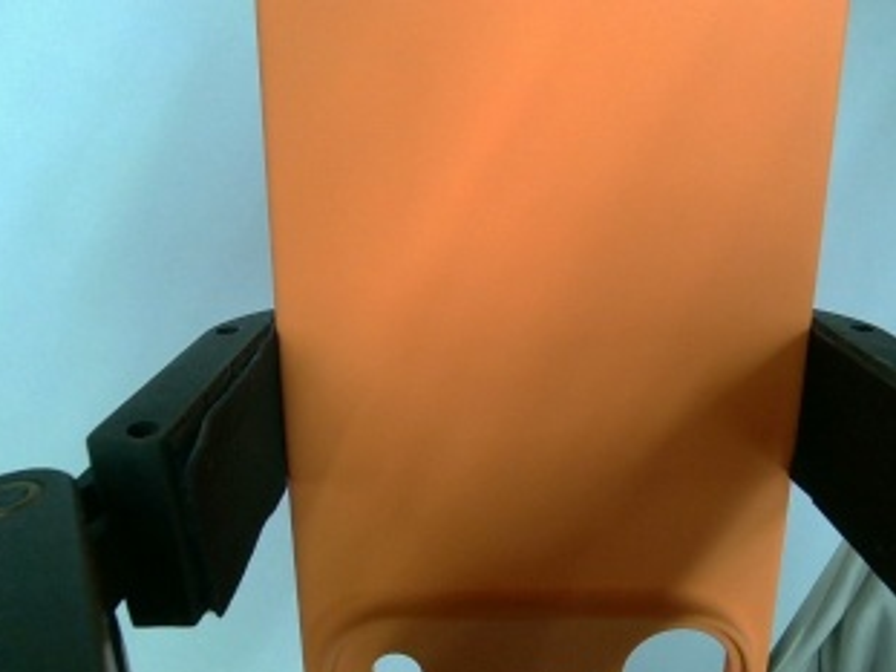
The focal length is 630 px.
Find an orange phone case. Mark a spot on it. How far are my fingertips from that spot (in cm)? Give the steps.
Where the fingertips would meet: at (554, 357), depth ≈ 11.2 cm
Orange phone case: at (551, 157), depth ≈ 7.6 cm
Forward = object depth − fingertip depth = 7.6 − 11.2 = -3.6 cm
Right of the fingertips ≈ -0.3 cm
Down from the fingertips ≈ -2.5 cm
Straight-line distance = √(forward² + right² + down²) = √((-3.6)² + (-0.3)² + (-2.5)²) = 4.4 cm
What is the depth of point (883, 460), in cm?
7.0
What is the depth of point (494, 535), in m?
0.087
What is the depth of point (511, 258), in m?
0.078
